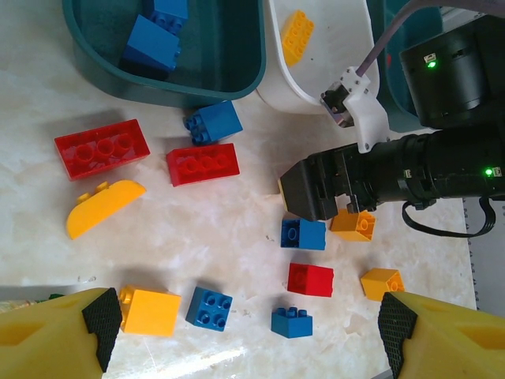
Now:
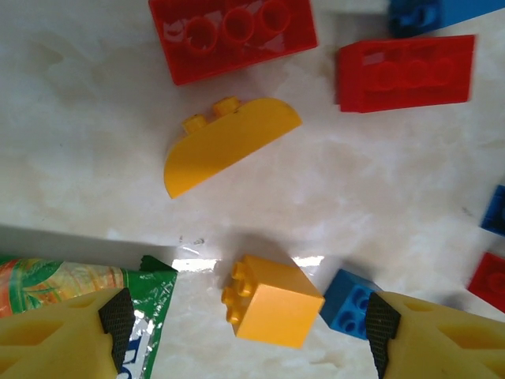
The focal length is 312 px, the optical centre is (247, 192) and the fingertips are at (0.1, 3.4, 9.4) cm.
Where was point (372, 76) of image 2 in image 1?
[184, 166]
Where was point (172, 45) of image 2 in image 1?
[68, 159]
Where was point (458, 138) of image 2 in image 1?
[249, 195]
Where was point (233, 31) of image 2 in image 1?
[103, 150]
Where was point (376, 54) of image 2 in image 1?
[184, 156]
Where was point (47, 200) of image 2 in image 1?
out of view
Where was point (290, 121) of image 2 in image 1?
[139, 190]
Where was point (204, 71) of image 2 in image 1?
[88, 170]
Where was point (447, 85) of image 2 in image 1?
[226, 167]
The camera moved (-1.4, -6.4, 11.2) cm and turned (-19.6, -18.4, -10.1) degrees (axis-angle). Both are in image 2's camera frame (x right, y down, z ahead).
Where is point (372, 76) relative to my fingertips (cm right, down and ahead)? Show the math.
Match in image 1: (184, 166)
Lens distortion: small
Corrected for the turn = (184, 166) rotated by (19.6, 18.4, 10.1) degrees = (301, 49)
Disparity in x = 301 - 372 = -71 px
Pixels from centre = 301 - 247 = 54 px
Depth = (focal length · move right - pixels from centre · move ahead) / disparity = (312 · (-1.4) - 54 · 11.2) / (-71) = (-436.8 - 604.8) / (-71) = -1041.6 / (-71) = 14.7 cm
Right of the camera = (x - centre x) · depth / focal length = (372 - 247) · 14.7 / 312 = 5.9 cm
Down from the camera = (y - centre y) · depth / focal length = (76 - 192) · 14.7 / 312 = -5.5 cm
From the fingertips = (right, down, depth) - fingertips = (5.9, -5.5, 14.7) - (0.1, 3.4, 9.4) = (5.8, -8.9, 5.3) cm
If I closed now, would that point be between the fingertips? no
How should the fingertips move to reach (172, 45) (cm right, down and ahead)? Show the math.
Match in image 1: (68, 159)
Lens distortion: small
Corrected for the turn = (68, 159) rotated by (19.6, 18.4, 10.1) degrees = (190, 30)
Disparity in x = 190 - 172 = 18 px
Pixels from centre = 190 - 247 = -57 px
Depth = (focal length · move right - pixels from centre · move ahead) / disparity = (312 · (-1.4) - (-57) · 11.2) / 18 = (-436.8 - (-638.4)) / 18 = 201.6 / 18 = 11.2 cm
Right of the camera = (x - centre x) · depth / focal length = (172 - 247) · 11.2 / 312 = -2.7 cm
Down from the camera = (y - centre y) · depth / focal length = (45 - 192) · 11.2 / 312 = -5.3 cm
From the fingertips = (right, down, depth) - fingertips = (-2.7, -5.3, 11.2) - (0.1, 3.4, 9.4) = (-2.8, -8.7, 1.8) cm
If I closed now, would that point be between the fingertips? no
